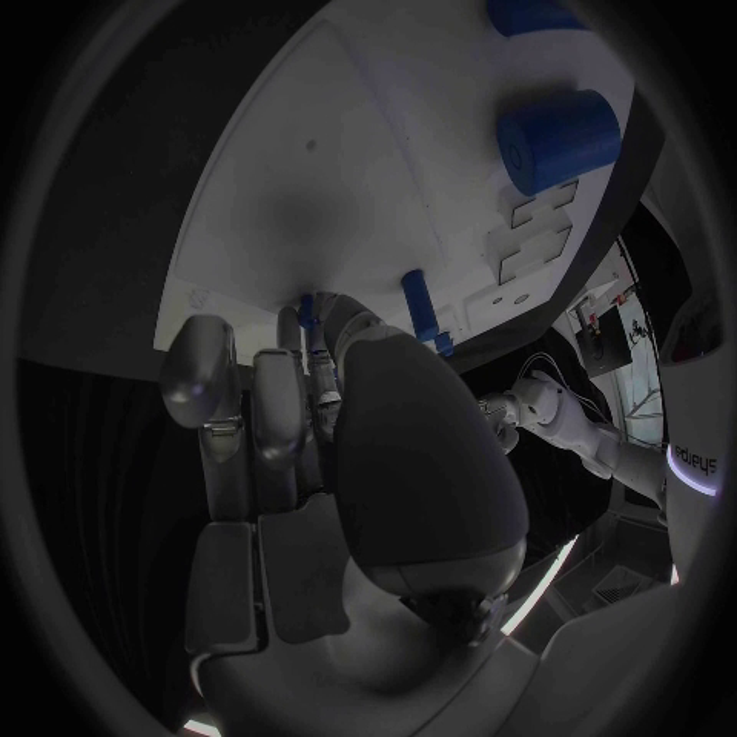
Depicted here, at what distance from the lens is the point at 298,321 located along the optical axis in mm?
128

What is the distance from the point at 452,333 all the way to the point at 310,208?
0.255 meters

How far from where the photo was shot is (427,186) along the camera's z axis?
8.9 cm

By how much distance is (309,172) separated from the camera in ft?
0.201

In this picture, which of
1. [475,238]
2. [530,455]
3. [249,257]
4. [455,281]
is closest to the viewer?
[249,257]

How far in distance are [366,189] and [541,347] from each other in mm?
1389

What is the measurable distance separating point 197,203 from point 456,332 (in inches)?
11.95

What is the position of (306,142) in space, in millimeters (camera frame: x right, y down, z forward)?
(-19, -61, 52)

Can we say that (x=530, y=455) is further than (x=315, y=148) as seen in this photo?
Yes

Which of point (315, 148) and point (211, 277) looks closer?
point (315, 148)

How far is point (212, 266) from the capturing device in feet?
0.262

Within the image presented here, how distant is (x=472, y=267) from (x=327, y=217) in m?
0.137

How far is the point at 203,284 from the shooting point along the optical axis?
8.6cm

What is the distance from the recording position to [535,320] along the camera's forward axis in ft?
1.180

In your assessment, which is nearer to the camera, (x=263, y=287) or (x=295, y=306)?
(x=263, y=287)

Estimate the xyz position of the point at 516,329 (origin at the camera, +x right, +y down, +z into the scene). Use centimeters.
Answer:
(34.1, -7.0, 38.2)

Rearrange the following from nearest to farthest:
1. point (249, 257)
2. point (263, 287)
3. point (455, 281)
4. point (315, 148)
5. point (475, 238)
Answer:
1. point (315, 148)
2. point (249, 257)
3. point (263, 287)
4. point (475, 238)
5. point (455, 281)

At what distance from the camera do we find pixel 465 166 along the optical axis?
8.0 centimetres

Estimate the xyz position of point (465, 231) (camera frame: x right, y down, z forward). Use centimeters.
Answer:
(7.1, -7.6, 12.1)

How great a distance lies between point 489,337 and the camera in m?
0.378

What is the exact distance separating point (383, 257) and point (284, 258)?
55 mm

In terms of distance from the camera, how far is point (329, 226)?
86 mm

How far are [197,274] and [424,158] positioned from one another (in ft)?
0.390
